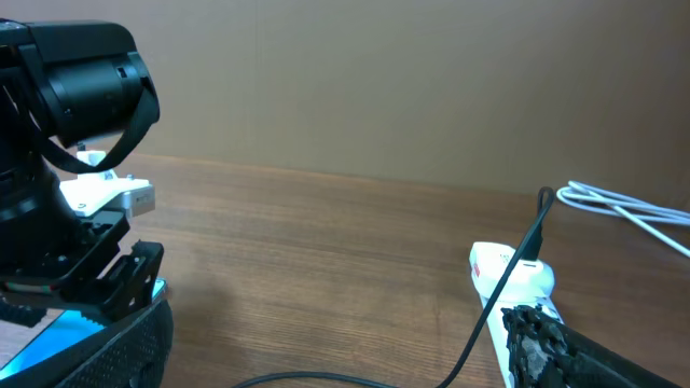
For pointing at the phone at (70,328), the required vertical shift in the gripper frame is down.
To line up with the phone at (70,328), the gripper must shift left.
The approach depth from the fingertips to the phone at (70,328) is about 15 cm.
